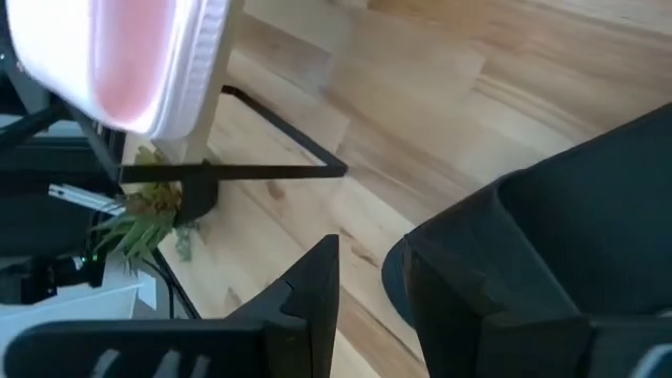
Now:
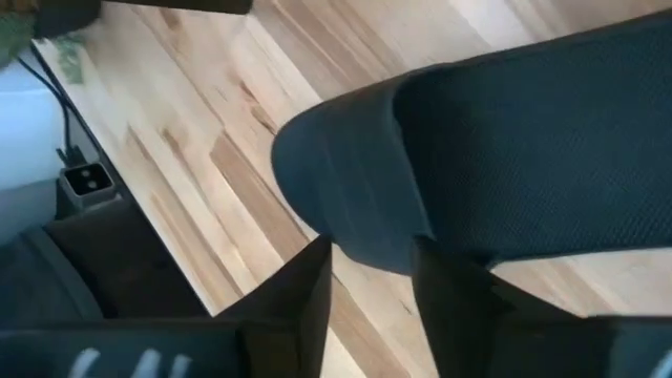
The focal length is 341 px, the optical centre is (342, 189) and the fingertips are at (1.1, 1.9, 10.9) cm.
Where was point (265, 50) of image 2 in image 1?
[360, 199]
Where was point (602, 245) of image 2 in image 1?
out of view
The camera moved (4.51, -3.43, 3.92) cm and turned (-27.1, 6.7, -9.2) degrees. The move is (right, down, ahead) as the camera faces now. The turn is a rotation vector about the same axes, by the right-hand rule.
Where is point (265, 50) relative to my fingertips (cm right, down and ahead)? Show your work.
Same point in image 1: (360, 199)
Lens distortion: small
Without the rotation = (360, 199) rotated by (27.1, -6.7, 9.2) degrees = (331, 27)
Parallax in x = 331 - 265 = 66 px
Pixels from centre = 331 - 342 = -11 px
Depth = (focal length × move right - pixels from centre × move ahead) / parallax = (341 × 4.51 - (-11) × 3.92) / 66 = (1537.91 - (-43.12)) / 66 = 1581.03 / 66 = 24.0 cm
Right of the camera = (x - centre x) × depth / focal length = (265 - 342) × 24.0 / 341 = -5.4 cm
Down from the camera = (y - centre y) × depth / focal length = (50 - 189) × 24.0 / 341 = -9.8 cm
From the fingertips = (right, down, depth) - fingertips = (-5.4, -9.8, 24.0) - (1.1, 1.9, 10.9) = (-6.5, -11.7, 13.1) cm
Between the fingers? no
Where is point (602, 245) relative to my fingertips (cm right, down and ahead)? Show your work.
Same point in image 1: out of view, so can't triangulate
Depth ≈ 14.5 cm
Right of the camera = (x - centre x) × depth / focal length = (602 - 342) × 14.5 / 341 = 11.1 cm
Down from the camera = (y - centre y) × depth / focal length = (245 - 189) × 14.5 / 341 = 2.4 cm
From the fingertips = (right, down, depth) - fingertips = (11.1, 2.4, 14.5) - (1.1, 1.9, 10.9) = (10.0, 0.5, 3.6) cm
Between the fingers? no
